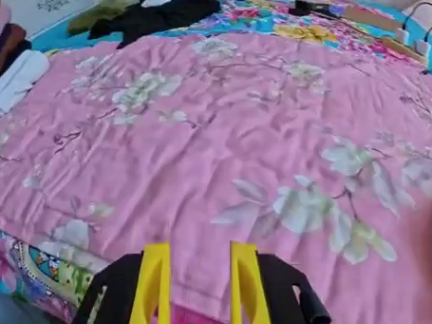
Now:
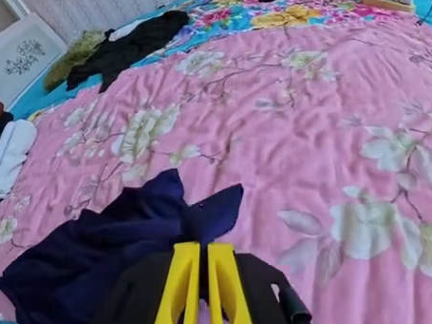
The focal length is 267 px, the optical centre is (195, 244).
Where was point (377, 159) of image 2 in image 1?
[332, 161]
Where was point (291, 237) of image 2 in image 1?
[239, 198]
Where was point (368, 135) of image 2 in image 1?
[333, 142]
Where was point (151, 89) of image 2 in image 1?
[163, 58]
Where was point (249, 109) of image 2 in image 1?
[239, 96]
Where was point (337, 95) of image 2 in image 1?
[320, 106]
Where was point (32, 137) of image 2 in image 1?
[43, 69]
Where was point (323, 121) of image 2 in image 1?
[298, 121]
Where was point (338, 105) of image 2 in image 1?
[317, 114]
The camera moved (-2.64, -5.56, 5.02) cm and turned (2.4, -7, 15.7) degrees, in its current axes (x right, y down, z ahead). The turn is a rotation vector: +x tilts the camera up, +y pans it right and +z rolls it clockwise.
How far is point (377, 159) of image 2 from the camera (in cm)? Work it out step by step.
Same point in image 1: (332, 161)
Lens distortion: too large to triangulate
Depth by eye ≈ 29.1 cm
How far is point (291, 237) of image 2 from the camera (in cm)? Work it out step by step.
Same point in image 1: (239, 198)
Lens distortion: small
Without the rotation = (239, 198) rotated by (-2.4, 7, -15.7) degrees = (259, 193)
Parallax in y = 193 − 237 = -44 px
Pixels from centre = 193 − 244 = -51 px
Depth = (focal length × move down − pixels from centre × move ahead) ÷ parallax = (267 × (-5.56) − (-51) × 5.02) ÷ (-44) = (-1484.52 − (-256.02)) ÷ (-44) = -1228.5 ÷ (-44) = 27.9 cm
